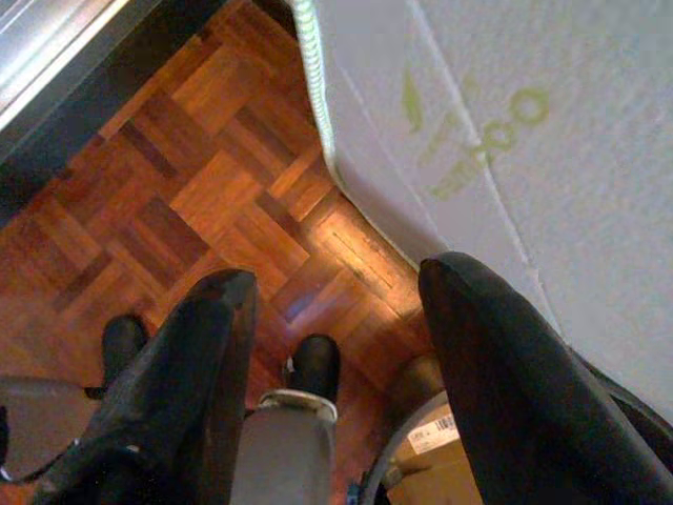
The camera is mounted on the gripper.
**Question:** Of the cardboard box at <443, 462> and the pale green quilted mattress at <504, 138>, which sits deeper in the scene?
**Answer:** The cardboard box

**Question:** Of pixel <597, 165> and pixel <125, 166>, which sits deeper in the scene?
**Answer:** Pixel <125, 166>

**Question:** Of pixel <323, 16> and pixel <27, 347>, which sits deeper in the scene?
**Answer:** Pixel <27, 347>

